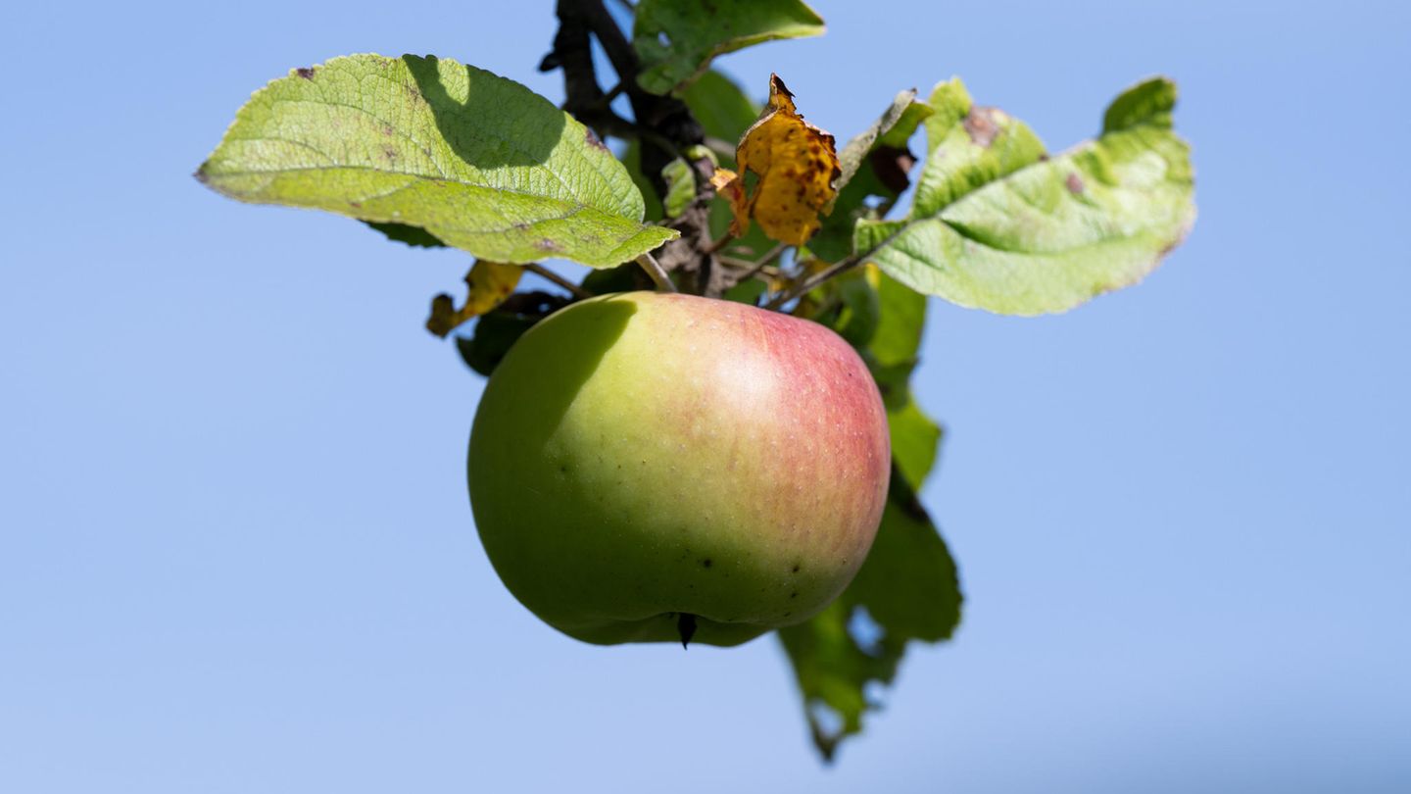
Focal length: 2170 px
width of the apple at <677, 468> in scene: 7 cm
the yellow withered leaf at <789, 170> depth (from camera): 39 cm
